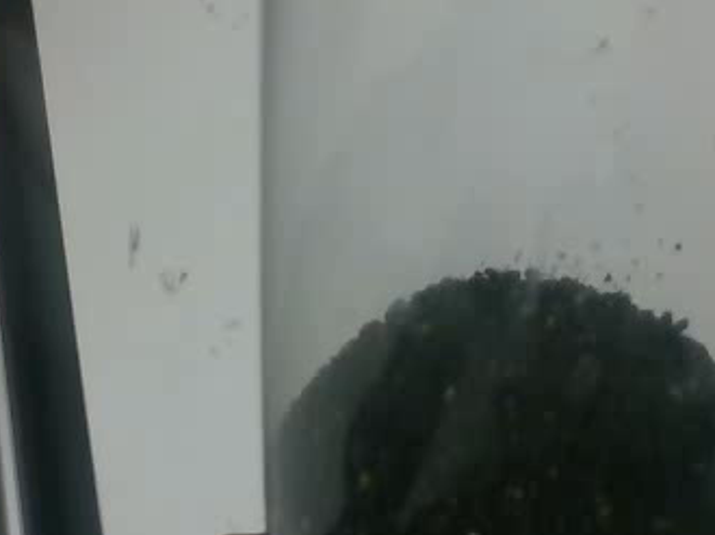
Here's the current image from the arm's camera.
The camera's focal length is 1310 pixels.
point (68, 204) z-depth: 0.602 metres
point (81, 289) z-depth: 0.572 metres
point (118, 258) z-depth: 0.564 metres
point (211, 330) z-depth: 0.511 metres
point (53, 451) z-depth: 0.716 metres
